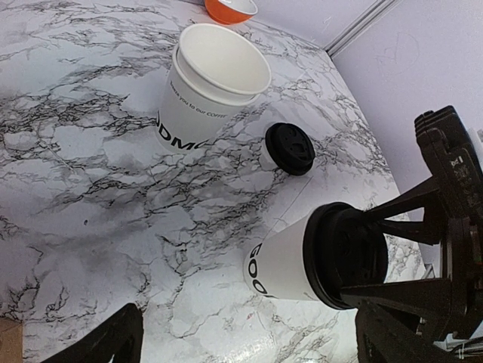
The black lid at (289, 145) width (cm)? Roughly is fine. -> roughly 9cm
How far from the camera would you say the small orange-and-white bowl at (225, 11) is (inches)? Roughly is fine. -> roughly 16in
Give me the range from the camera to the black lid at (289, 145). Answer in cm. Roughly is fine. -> roughly 36cm
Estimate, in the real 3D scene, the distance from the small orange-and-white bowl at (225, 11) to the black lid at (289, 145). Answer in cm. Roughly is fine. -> roughly 29cm
